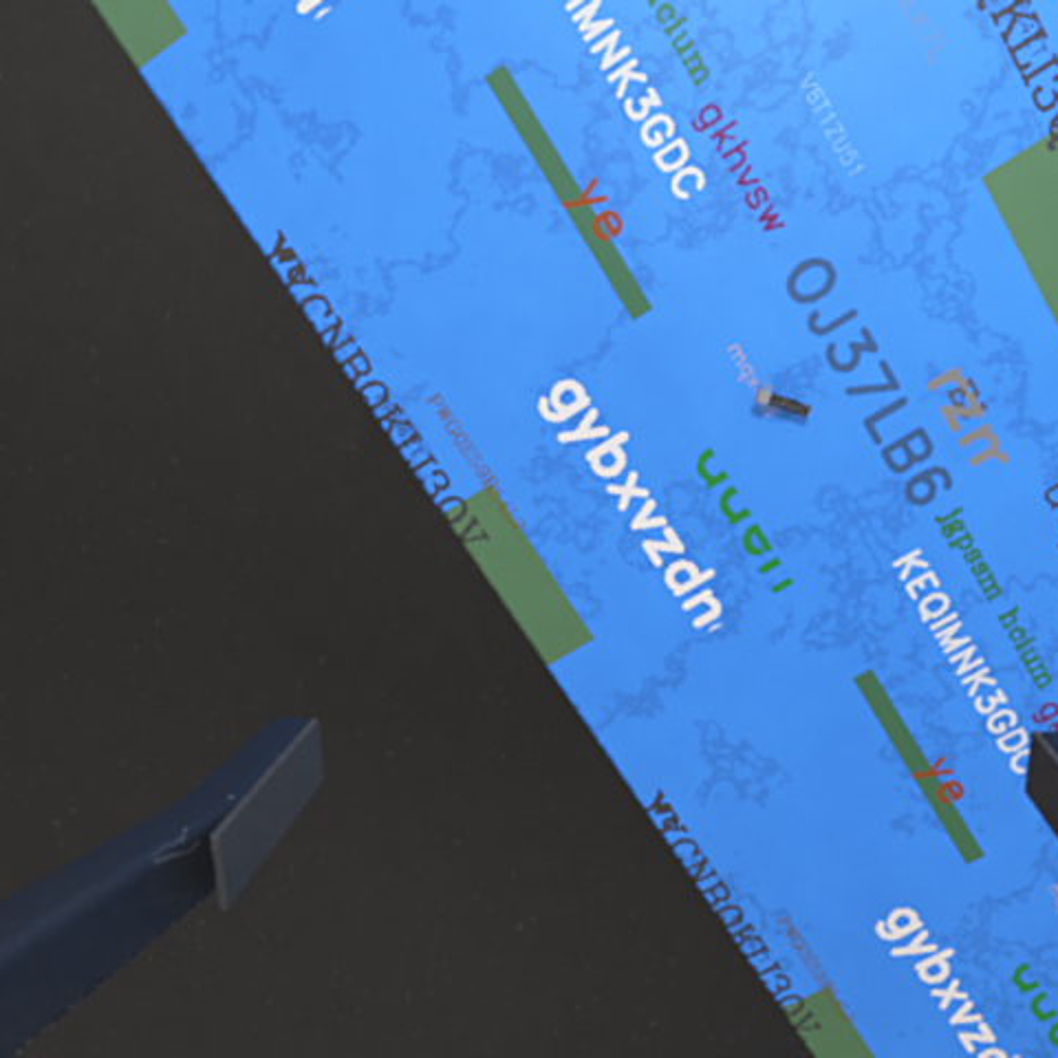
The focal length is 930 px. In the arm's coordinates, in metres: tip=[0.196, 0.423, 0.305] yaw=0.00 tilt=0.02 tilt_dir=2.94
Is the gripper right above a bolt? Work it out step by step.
Bolt: pixel (779, 402)
Going straight down, the gripper lands at: (689, 462)
Error right in the picture ≈ 0.037 m
Error up in the picture ≈ 0.027 m
Picture right, in the arm's axes = (cos(yaw), sin(yaw)) = (cos(0.00), sin(0.00)) = (1.000, 0.000)
Picture up, in the arm's axes = (-sin(yaw), cos(yaw)) = (0.000, 1.000)
Move = error right * picture right + error up * picture up = 0.037 * (1.000, 0.000) + 0.027 * (0.000, 1.000) = (0.037, 0.027) m
New position = tip + move = (0.196, 0.423) + (0.037, 0.027) = (0.233, 0.450) m
Length of the move = sqrt(0.037^2 + 0.027^2) = 0.046 m
Lined up (within 0.02 m)? 0.046 >= 0.02, so no
